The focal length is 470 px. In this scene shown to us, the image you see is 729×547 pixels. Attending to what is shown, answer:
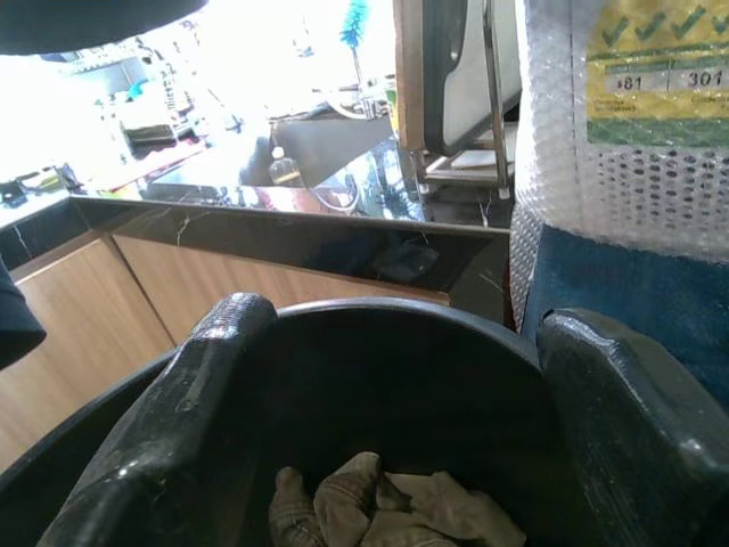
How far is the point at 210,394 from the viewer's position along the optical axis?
0.064 metres

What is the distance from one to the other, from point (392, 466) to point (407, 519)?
1.25 inches

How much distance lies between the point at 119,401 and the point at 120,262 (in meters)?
1.087

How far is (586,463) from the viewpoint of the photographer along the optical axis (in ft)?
0.264

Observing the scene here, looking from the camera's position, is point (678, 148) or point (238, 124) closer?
point (678, 148)

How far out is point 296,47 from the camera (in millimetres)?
1169

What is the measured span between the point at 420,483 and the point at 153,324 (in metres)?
1.158

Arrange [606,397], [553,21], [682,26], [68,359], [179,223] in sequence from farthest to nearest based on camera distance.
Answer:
[68,359] → [179,223] → [553,21] → [682,26] → [606,397]

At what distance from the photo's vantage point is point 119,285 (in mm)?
1207

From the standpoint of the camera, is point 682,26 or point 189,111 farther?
point 189,111

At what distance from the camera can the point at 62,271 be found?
1.111 metres

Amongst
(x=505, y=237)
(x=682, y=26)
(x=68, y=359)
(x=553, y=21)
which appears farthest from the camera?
(x=68, y=359)

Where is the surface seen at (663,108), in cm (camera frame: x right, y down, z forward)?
(13.7, -7.7, 21.3)

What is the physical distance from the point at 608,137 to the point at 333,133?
91.7 cm

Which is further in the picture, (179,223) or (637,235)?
(179,223)

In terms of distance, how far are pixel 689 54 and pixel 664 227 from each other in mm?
89

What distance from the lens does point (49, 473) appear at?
8.97 inches

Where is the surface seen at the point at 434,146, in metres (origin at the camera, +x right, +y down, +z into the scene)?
(0.066, -0.129, 0.463)

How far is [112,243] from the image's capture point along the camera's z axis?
1150 millimetres

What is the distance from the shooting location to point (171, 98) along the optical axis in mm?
1363

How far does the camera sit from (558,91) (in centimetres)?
24.7

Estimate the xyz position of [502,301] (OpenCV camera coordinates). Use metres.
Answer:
(0.141, 0.028, 0.484)

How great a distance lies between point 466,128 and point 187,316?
78.6 centimetres
